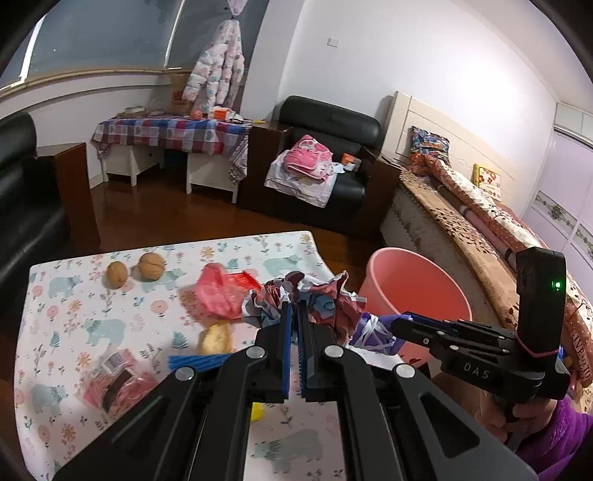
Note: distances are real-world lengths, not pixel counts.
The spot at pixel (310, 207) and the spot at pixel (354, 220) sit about 29 cm from each other.
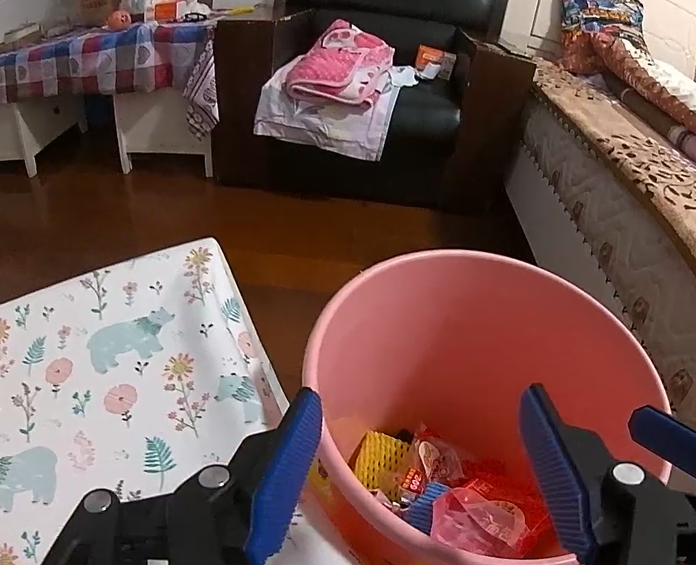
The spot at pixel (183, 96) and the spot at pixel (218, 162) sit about 25 cm from each other.
